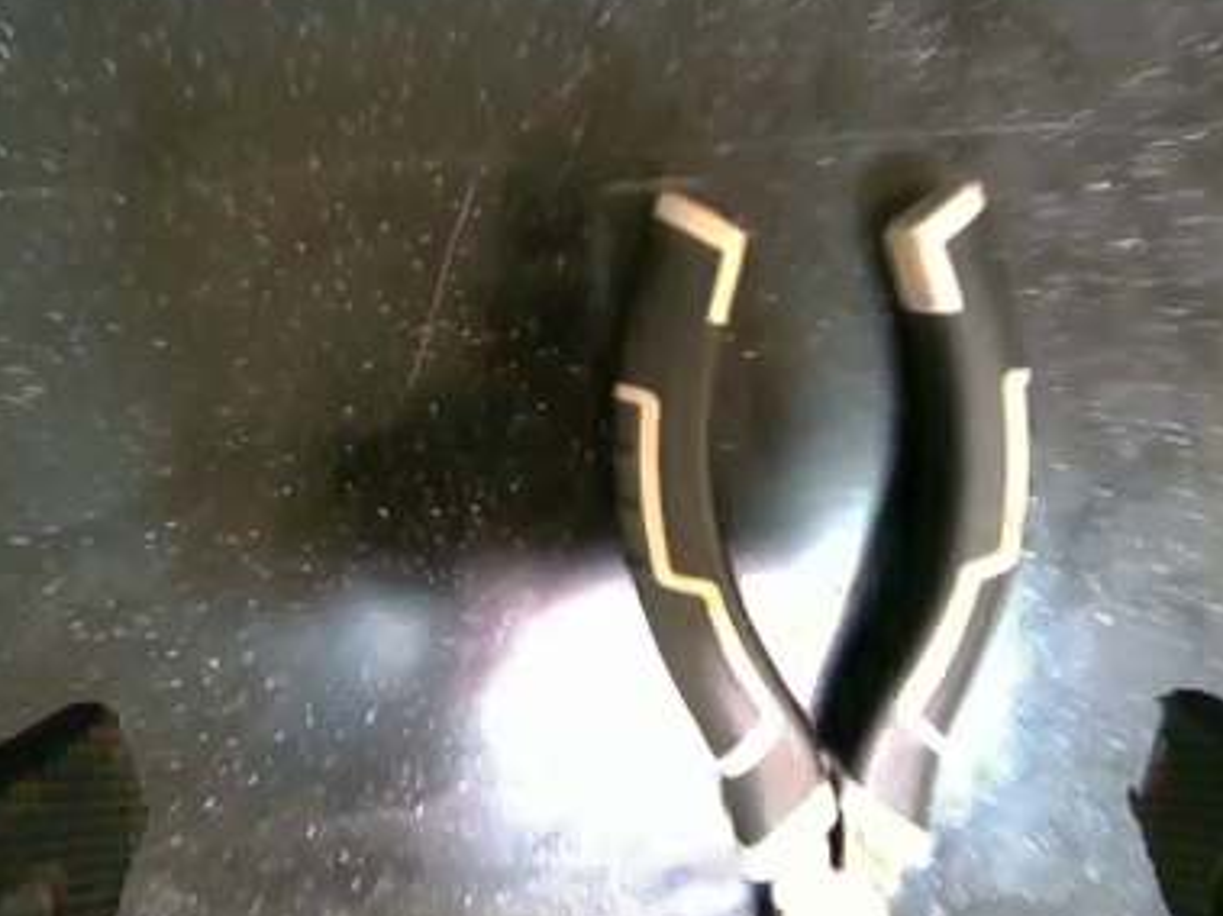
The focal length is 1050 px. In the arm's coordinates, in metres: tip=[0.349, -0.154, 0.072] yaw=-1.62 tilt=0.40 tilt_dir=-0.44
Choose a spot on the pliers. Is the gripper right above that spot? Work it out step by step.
Pliers: at (676, 511)
Where the gripper would land: (578, 581)
Gap right in the picture: about 0.012 m
Gap up in the picture: about 0.014 m
Picture right, in the arm's axes = (cos(yaw), sin(yaw)) = (cos(-1.62), sin(-1.62)) = (-0.049, -0.999)
Picture up, in the arm's axes = (-sin(yaw), cos(yaw)) = (0.999, -0.049)
Move = gap right * picture right + gap up * picture up = 0.012 * (-0.049, -0.999) + 0.014 * (0.999, -0.049) = (0.013, -0.013) m
Goal = tip + move = (0.349, -0.154) + (0.013, -0.013) = (0.362, -0.167) m
Distance to move = sqrt(0.013^2 + (-0.013)^2) = 0.018 m
Lined up (within 0.02 m)? 0.018 < 0.02, so yes
